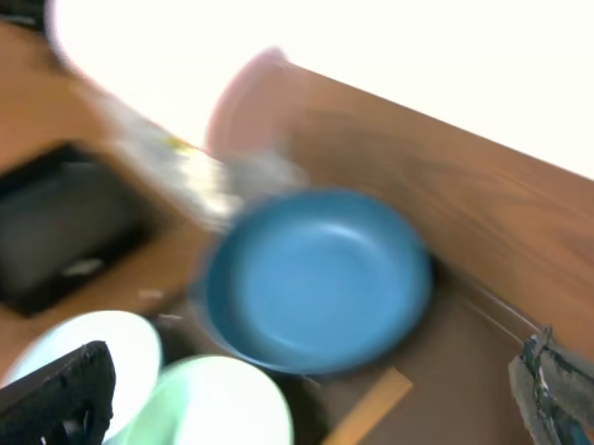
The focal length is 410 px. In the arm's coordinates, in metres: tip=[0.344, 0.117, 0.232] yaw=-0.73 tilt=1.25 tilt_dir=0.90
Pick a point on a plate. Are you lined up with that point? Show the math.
Plate: pixel (317, 278)
Going straight down, the gripper lands: below the picture
Offset right in the picture ~ -0.027 m
Offset up in the picture ~ 0.215 m
Picture right, in the arm's axes = (cos(yaw), sin(yaw)) = (cos(-0.73), sin(-0.73)) = (0.745, -0.667)
Picture up, in the arm's axes = (-sin(yaw), cos(yaw)) = (0.667, 0.745)
Move = offset right * picture right + offset up * picture up = -0.027 * (0.745, -0.667) + 0.215 * (0.667, 0.745) = (0.123, 0.178) m
Goal = tip + move = (0.344, 0.117) + (0.123, 0.178) = (0.467, 0.295) m
Length of the move = sqrt(0.123**2 + 0.178**2) = 0.216 m
Lined up (within 0.02 m)? 0.216 >= 0.02, so no
